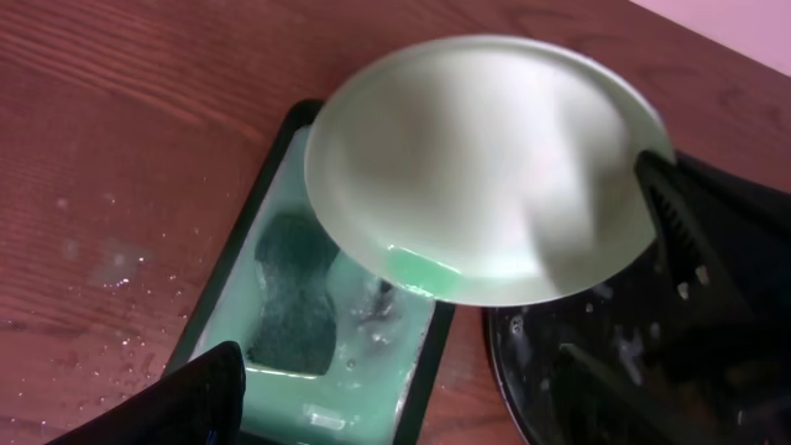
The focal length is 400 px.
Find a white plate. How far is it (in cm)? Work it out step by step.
Pixel: (476, 141)
Edge pixels: (455, 301), (515, 38)
Apparent size = √((515 - 455)² + (301 - 38)²) = 270 px
Physical size ≈ 14.1 cm
Depth = focal length × physical size / apparent size = 400 × 14.1 / 270 = 20.9 cm
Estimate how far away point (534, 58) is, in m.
0.17
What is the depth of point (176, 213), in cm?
32.2
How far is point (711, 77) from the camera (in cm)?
54.6
